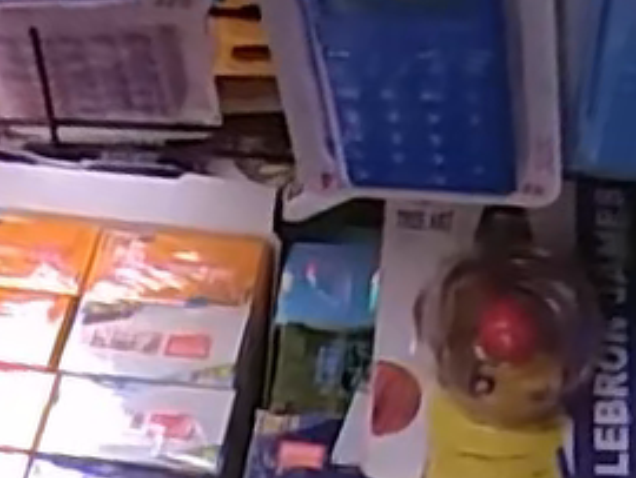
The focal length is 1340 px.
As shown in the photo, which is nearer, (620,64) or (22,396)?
(620,64)

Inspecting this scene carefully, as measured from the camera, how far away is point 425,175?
43.3 cm

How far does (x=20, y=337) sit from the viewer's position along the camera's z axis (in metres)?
0.571

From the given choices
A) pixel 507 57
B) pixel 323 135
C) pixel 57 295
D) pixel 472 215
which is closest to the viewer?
pixel 507 57

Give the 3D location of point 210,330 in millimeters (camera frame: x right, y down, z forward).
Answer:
(-44, 38, 557)

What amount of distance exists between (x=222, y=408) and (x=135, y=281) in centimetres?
7.6

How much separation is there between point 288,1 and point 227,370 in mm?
193

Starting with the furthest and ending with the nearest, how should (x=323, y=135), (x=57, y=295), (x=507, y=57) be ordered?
(x=57, y=295) → (x=323, y=135) → (x=507, y=57)

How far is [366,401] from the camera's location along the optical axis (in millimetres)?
517

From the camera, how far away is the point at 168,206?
1.933 ft

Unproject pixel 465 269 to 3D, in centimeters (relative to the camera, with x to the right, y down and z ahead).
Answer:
(5.7, 1.2, 51.3)

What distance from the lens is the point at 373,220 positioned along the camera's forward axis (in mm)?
606

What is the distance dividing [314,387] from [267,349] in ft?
0.092

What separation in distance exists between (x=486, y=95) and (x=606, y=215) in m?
0.147

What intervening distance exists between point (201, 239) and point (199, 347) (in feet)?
0.178

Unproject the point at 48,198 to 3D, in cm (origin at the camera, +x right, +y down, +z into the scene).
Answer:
(-11.8, -1.8, 60.0)

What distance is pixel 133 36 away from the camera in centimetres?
44.2

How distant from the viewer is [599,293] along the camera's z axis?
50.9cm

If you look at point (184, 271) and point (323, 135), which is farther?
point (184, 271)

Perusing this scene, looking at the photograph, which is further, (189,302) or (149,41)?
(189,302)

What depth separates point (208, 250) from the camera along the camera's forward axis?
1.906ft

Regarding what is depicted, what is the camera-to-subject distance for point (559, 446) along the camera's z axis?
1.610 ft
